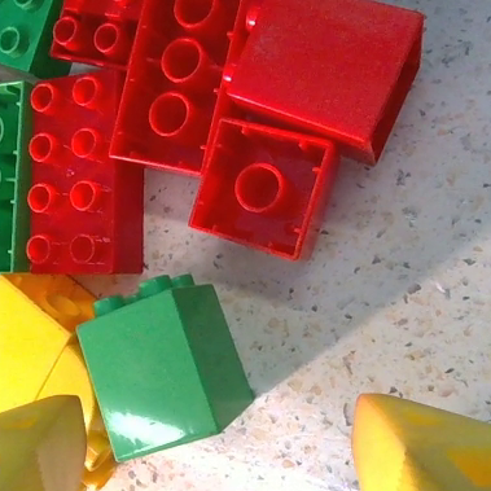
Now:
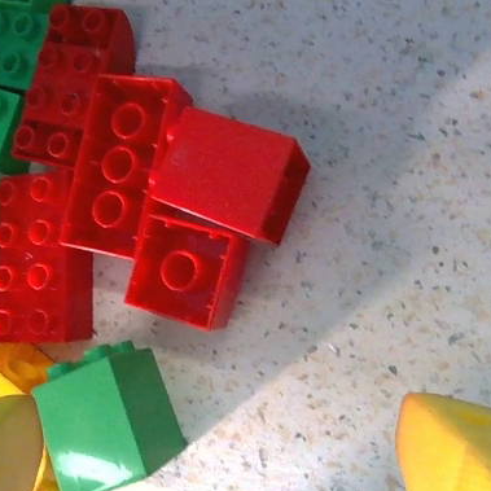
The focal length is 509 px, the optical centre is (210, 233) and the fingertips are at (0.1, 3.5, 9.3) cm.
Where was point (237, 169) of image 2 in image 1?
[344, 55]
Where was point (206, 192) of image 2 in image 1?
[301, 87]
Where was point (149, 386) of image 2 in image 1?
[213, 328]
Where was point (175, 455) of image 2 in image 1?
[242, 409]
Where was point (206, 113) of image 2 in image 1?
out of view
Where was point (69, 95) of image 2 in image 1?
out of view
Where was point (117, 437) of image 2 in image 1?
[180, 384]
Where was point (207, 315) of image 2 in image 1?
[294, 241]
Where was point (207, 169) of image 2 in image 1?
[303, 57]
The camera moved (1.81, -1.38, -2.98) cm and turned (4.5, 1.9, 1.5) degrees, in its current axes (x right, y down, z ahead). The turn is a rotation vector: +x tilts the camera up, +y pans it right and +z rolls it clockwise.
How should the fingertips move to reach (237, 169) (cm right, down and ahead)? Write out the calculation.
Same point in image 1: (344, 55)
Lens distortion: small
Without the rotation = (344, 55) rotated by (-4.5, -1.9, -1.5) degrees = (319, 97)
Parallax in x = 319 - 237 = 82 px
Pixels from centre = 319 - 210 = 109 px
Depth = (focal length * move right - pixels from centre * move ahead) / parallax = (509 * 1.81 - 109 * (-2.98)) / 82 = (921.29 - (-324.82)) / 82 = 1246.11 / 82 = 15.2 cm
Right of the camera = (x - centre x) * depth / focal length = (237 - 210) * 15.2 / 509 = 0.8 cm
Down from the camera = (y - centre y) * depth / focal length = (169 - 233) * 15.2 / 509 = -1.9 cm
From the fingertips = (right, down, depth) - fingertips = (0.8, -1.9, 15.2) - (0.1, 3.5, 9.3) = (0.7, -5.4, 5.9) cm
Between the fingers? no
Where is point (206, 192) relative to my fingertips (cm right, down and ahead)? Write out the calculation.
Same point in image 1: (301, 87)
Lens distortion: small
Without the rotation = (301, 87) rotated by (-4.5, -1.9, -1.5) degrees = (279, 128)
Parallax in x = 279 - 206 = 73 px
Pixels from centre = 279 - 210 = 69 px
Depth = (focal length * move right - pixels from centre * move ahead) / parallax = (509 * 1.81 - 69 * (-2.98)) / 73 = (921.29 - (-205.62)) / 73 = 1126.91 / 73 = 15.4 cm
Right of the camera = (x - centre x) * depth / focal length = (206 - 210) * 15.4 / 509 = -0.1 cm
Down from the camera = (y - centre y) * depth / focal length = (192 - 233) * 15.4 / 509 = -1.2 cm
From the fingertips = (right, down, depth) - fingertips = (-0.1, -1.2, 15.4) - (0.1, 3.5, 9.3) = (-0.2, -4.7, 6.1) cm
Between the fingers? no
